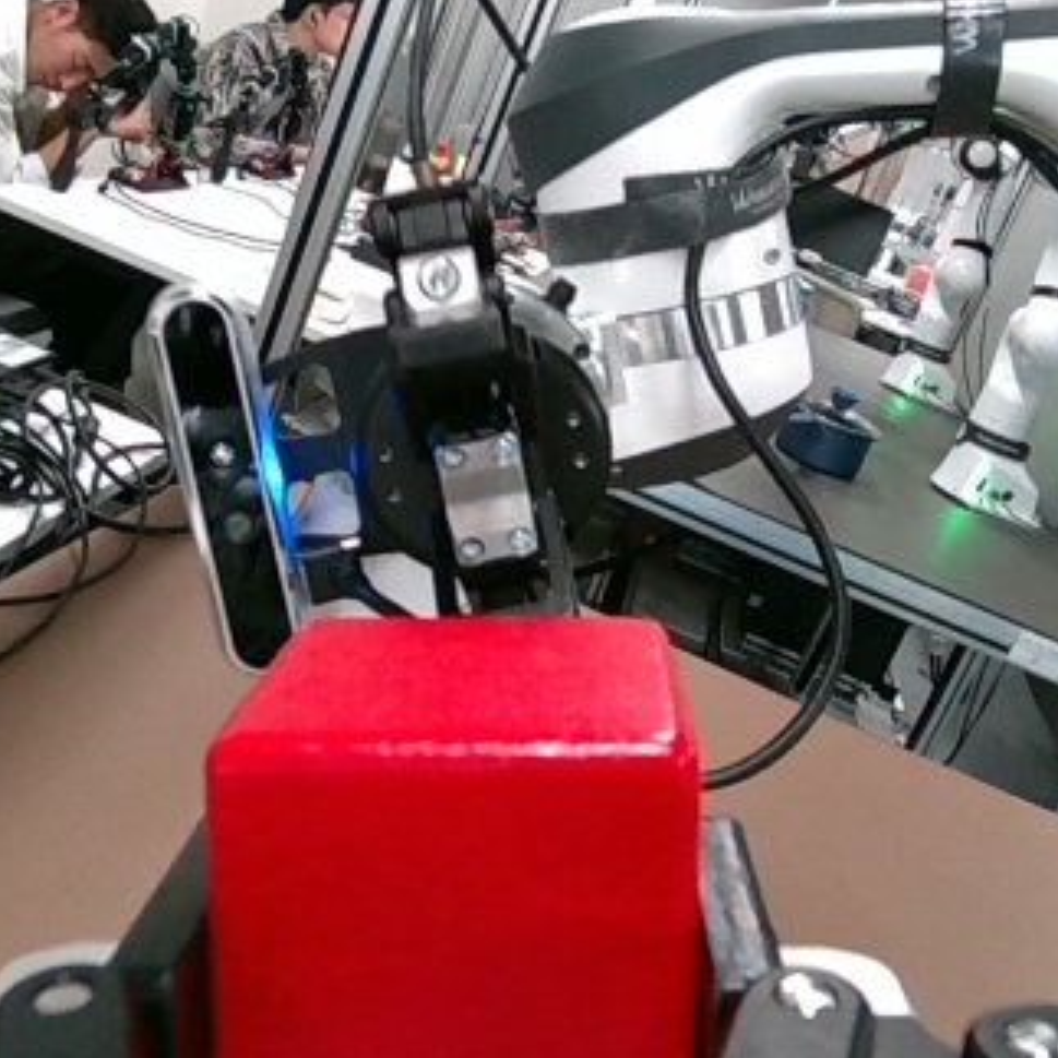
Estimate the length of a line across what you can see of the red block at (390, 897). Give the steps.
Real size ≈ 4.6 cm
Opposite edges: (211, 897), (696, 897)
Size in the image = 696 − 211 = 485 px
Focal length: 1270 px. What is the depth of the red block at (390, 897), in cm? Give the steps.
Distance from the camera = focal length × real size / size in the image = 1270 × 4.6 / 485 = 12.0 cm
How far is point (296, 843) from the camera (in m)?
0.119
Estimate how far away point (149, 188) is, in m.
2.433
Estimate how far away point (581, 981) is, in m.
0.120
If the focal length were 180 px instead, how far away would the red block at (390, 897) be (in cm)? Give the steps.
Distance from the camera = focal length × real size / size in the image = 180 × 4.6 / 485 = 1.7 cm
